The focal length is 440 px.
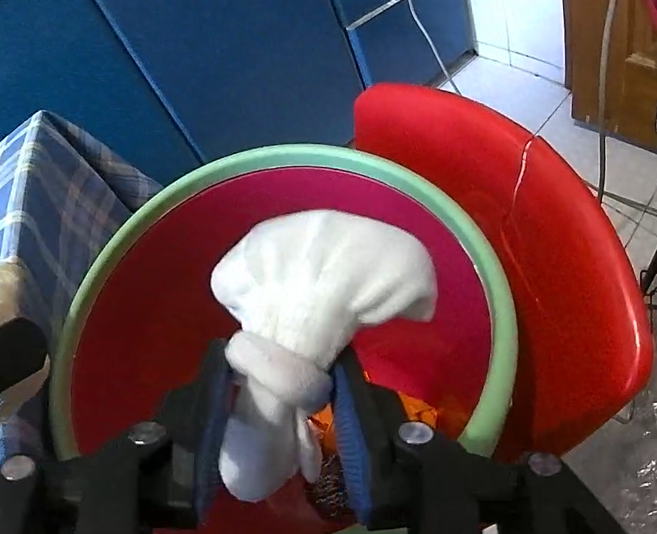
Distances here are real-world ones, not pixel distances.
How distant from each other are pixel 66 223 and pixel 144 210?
0.274 feet

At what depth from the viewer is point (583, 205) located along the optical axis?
18.8 cm

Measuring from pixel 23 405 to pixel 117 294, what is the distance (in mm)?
112

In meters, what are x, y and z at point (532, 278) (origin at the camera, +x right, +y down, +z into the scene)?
(0.117, 0.008, 0.232)

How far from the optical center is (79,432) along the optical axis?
7.25 inches

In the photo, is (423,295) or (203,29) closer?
(423,295)

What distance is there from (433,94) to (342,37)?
2.032 ft

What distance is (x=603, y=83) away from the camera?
30.8cm

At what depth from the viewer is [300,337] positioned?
0.342 ft

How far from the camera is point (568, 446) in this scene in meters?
0.205

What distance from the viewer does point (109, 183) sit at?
0.397 metres

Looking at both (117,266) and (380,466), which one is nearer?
(380,466)

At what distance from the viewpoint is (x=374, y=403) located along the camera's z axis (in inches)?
3.70

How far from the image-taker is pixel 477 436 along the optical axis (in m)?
0.143

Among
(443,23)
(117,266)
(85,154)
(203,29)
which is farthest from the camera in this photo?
(443,23)

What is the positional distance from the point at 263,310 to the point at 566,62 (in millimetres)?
1028

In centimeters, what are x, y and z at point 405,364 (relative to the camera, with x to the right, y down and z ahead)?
(6.9, 8.6, 37.6)

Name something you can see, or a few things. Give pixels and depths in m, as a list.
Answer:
- red lid (546, 260): 0.217 m
